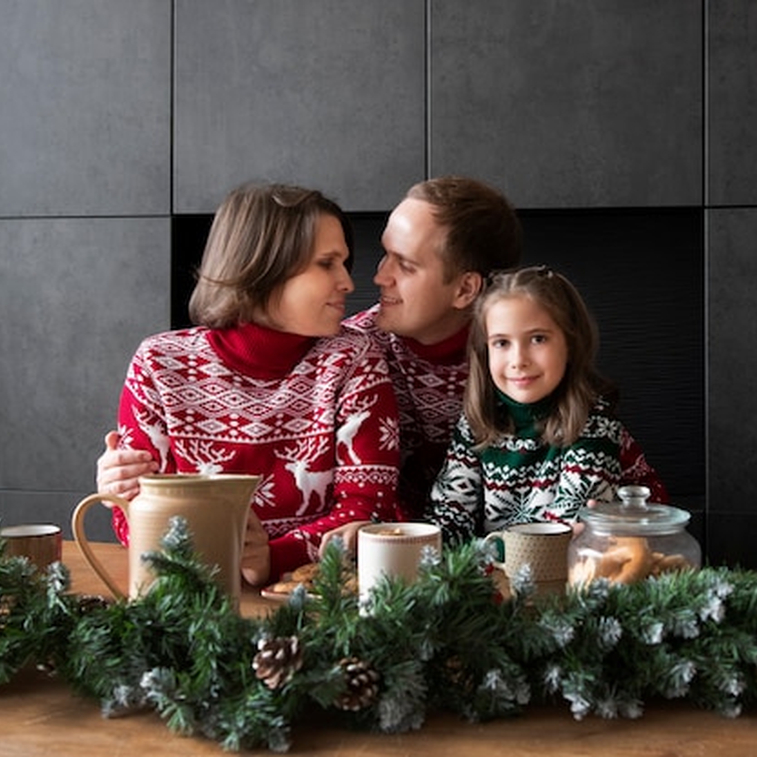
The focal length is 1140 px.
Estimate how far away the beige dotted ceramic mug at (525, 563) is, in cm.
122.4
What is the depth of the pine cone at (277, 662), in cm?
90.2
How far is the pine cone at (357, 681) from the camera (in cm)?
91.1
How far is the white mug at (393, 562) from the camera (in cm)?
111.6
